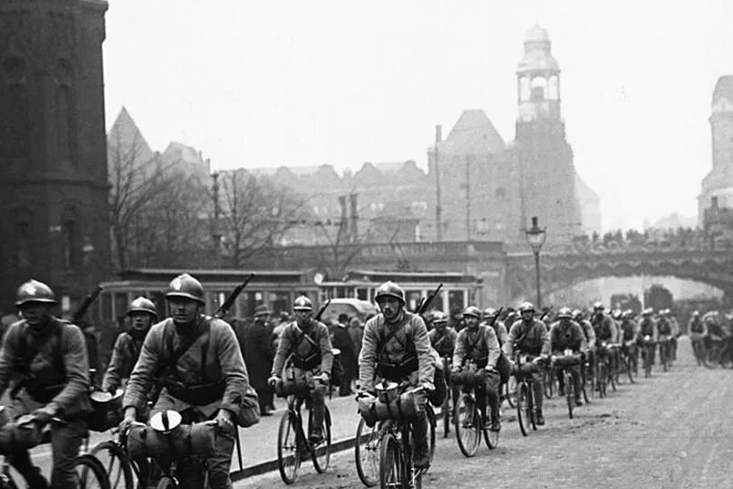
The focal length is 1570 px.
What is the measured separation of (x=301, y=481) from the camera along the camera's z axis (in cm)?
1625

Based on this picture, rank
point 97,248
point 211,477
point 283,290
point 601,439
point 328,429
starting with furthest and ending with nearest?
point 97,248
point 283,290
point 601,439
point 328,429
point 211,477

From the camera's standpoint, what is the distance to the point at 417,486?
12.9 meters

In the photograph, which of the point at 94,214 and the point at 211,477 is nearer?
the point at 211,477

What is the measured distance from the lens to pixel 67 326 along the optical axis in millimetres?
10154

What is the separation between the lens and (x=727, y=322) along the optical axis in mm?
61028

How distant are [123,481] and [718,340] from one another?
44641 mm

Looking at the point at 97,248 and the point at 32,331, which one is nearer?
the point at 32,331

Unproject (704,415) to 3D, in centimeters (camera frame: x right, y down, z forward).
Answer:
(567, 287, 2618)

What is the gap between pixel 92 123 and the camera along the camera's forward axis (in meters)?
70.7

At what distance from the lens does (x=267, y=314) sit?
30.3 metres

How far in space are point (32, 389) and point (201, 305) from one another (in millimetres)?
1451

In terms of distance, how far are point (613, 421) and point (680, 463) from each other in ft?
24.6

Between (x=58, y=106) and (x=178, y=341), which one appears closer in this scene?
(x=178, y=341)

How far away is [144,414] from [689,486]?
6.79 m

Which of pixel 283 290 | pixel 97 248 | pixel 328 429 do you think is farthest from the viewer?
pixel 97 248

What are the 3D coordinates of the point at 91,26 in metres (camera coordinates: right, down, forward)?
(-12.54, -9.92, 71.85)

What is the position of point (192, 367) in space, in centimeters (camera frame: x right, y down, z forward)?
(-106, 75, 952)

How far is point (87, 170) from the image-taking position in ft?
229

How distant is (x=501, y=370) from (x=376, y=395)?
7842 millimetres

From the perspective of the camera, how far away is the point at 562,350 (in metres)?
26.8

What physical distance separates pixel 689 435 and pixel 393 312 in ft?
31.3

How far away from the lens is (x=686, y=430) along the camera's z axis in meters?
22.7
